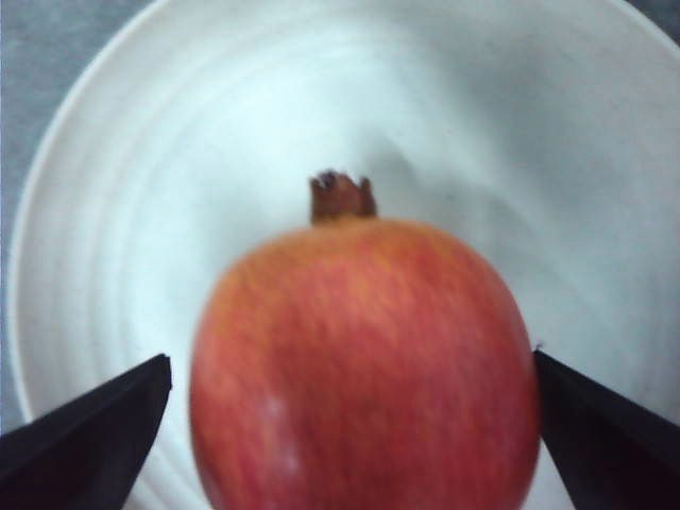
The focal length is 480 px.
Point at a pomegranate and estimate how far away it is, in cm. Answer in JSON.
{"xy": [364, 377], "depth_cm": 7.9}
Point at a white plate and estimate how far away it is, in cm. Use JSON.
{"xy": [515, 124], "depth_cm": 13.9}
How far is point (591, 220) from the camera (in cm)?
13.9
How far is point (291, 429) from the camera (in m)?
0.08
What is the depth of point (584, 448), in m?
0.09
